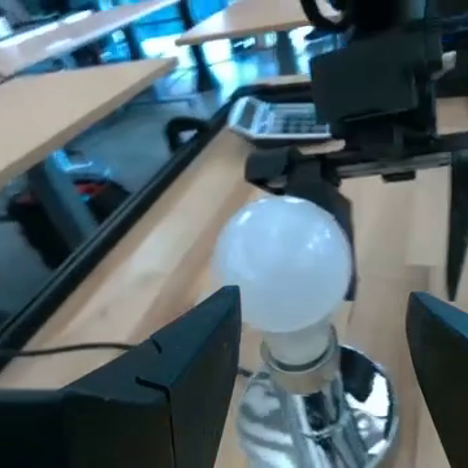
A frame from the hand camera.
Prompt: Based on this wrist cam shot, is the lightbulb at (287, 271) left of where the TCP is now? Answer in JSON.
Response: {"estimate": true}

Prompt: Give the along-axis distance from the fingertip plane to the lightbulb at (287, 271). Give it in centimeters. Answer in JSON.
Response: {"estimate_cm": 3.5}

